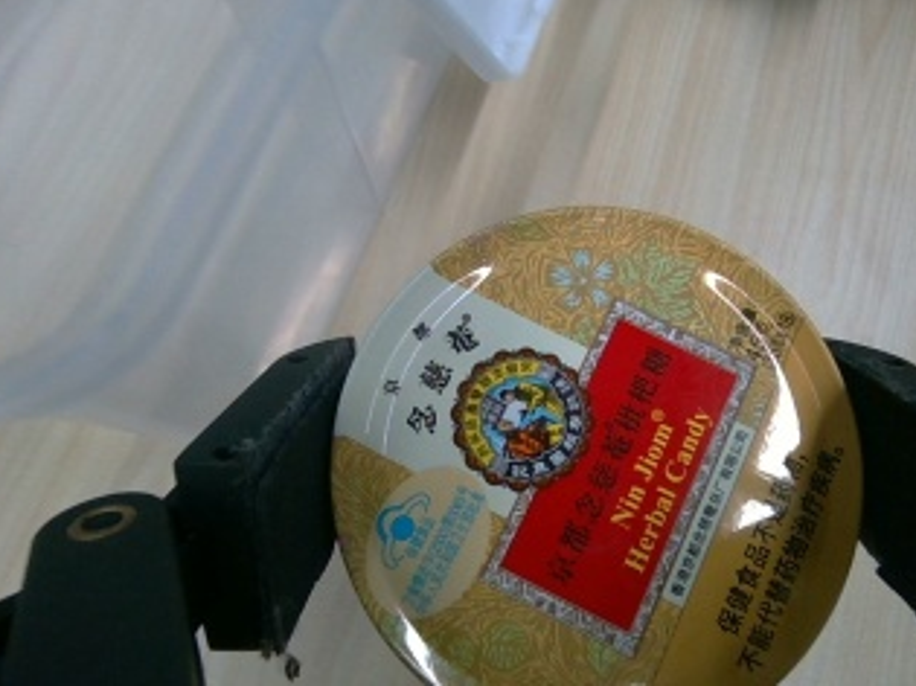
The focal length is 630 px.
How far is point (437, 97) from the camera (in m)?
0.235
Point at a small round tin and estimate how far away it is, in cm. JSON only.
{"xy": [600, 475], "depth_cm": 7.9}
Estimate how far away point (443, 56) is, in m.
0.241
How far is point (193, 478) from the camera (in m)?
0.064
